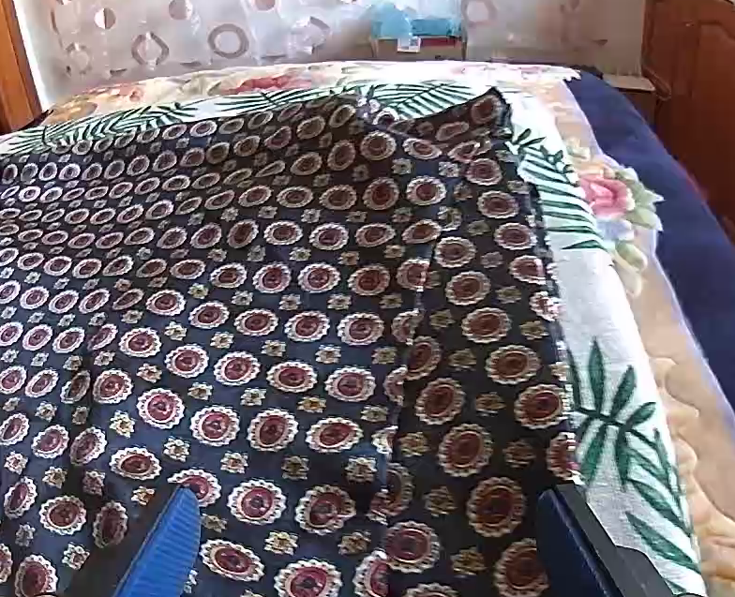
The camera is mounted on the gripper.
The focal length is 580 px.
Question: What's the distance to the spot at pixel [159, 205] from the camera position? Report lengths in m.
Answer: 0.252

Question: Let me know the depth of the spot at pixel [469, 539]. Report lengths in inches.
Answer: 4.6

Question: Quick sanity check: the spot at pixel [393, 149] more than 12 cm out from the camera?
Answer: Yep.

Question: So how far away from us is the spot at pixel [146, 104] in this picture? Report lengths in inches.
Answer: 48.9

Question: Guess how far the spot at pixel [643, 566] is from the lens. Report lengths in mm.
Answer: 79

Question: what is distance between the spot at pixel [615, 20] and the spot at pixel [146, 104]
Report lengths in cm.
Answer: 156.0

